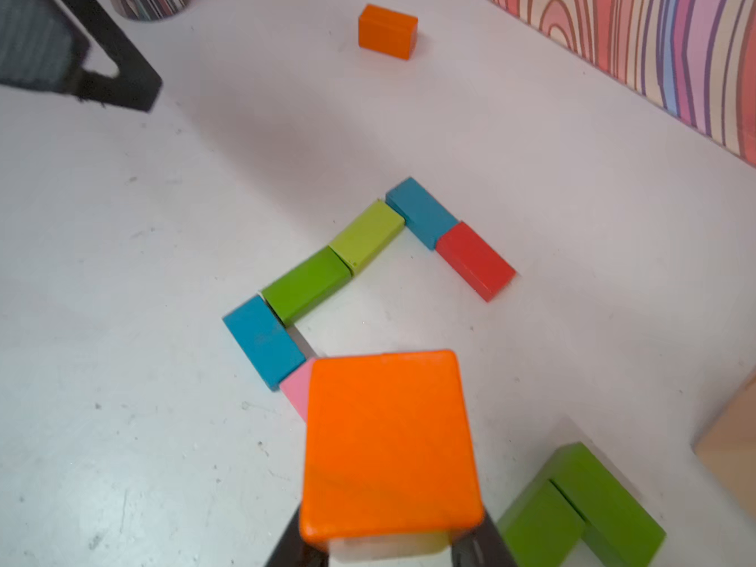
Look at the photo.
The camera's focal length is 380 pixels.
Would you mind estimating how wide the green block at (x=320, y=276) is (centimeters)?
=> 3
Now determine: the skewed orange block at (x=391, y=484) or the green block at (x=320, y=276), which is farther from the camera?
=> green block
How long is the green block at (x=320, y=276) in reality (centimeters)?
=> 6
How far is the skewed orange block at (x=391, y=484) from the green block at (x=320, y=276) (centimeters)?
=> 22
